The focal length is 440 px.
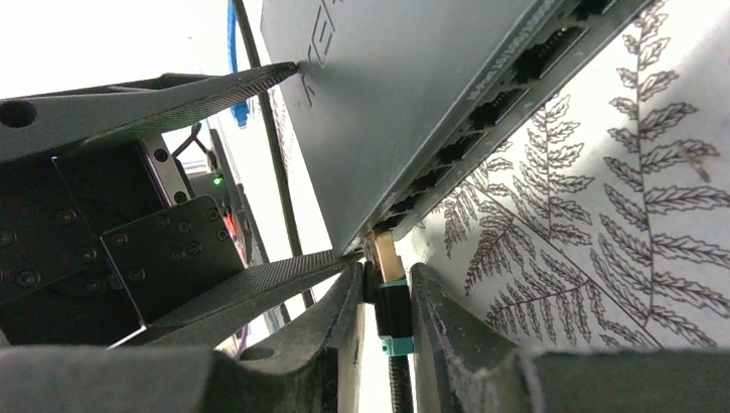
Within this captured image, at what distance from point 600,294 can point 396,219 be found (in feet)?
0.218

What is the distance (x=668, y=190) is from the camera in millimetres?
66

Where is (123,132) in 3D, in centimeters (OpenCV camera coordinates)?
(-7.7, -2.4, 14.3)

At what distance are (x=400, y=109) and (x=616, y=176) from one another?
43 millimetres

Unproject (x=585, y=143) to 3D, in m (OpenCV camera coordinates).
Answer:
(0.041, -0.012, 0.079)

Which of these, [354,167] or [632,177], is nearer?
[632,177]

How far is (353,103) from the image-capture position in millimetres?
110

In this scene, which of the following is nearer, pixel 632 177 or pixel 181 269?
pixel 632 177

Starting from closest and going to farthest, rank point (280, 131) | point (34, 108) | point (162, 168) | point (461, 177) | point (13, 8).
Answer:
point (461, 177)
point (34, 108)
point (162, 168)
point (280, 131)
point (13, 8)

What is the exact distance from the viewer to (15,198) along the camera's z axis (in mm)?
149

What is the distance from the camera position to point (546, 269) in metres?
0.095

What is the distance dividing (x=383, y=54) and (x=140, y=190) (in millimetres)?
131

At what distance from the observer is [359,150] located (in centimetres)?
11.3

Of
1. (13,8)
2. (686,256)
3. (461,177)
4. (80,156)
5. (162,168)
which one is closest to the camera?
(686,256)

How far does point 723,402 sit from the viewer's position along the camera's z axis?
2.9 cm

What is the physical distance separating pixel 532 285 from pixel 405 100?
5.2 cm

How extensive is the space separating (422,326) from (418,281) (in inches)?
0.83

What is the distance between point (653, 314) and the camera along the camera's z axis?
0.073m

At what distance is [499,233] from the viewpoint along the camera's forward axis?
0.107m

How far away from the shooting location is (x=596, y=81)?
0.243 ft

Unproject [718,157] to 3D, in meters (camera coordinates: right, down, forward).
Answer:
(0.051, -0.007, 0.059)

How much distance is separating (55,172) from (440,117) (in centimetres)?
14.5
